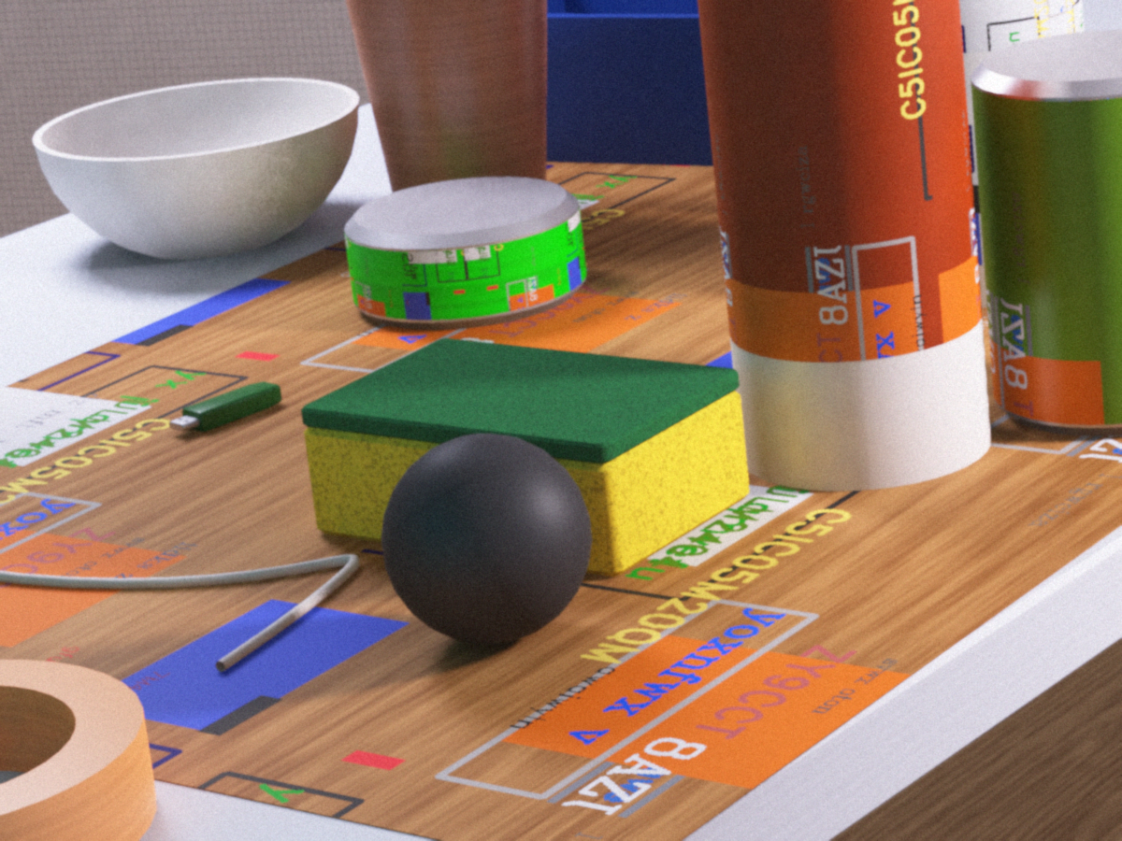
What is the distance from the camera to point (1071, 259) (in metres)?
1.055

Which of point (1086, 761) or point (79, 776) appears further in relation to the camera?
point (1086, 761)

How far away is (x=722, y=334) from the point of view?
1.217m

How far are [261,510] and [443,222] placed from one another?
0.201m

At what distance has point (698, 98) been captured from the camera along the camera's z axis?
1.433 meters

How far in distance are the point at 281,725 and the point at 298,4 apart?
332.2 cm

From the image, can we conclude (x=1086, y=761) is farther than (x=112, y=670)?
Yes

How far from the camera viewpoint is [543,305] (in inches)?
49.60

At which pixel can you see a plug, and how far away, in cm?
(228,407), 117.8 cm

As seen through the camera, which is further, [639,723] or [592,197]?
[592,197]

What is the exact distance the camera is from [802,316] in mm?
1039

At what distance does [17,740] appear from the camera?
35.93 inches

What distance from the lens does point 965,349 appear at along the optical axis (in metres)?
1.054

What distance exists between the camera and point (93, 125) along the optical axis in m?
1.439

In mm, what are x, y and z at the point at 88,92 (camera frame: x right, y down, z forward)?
(-574, -398, 4327)

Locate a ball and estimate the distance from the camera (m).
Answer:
(486, 538), 0.933 m

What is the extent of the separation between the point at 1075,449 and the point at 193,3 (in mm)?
3266

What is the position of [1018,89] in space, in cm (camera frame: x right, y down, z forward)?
(13.5, -9.8, 104.9)

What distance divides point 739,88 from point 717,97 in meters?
0.013
